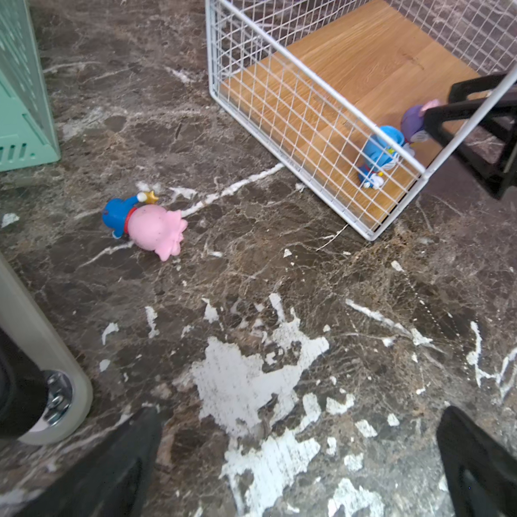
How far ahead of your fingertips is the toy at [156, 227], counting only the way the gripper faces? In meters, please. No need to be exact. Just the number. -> 0.11
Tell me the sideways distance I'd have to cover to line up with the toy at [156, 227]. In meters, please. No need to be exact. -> left: 0.09
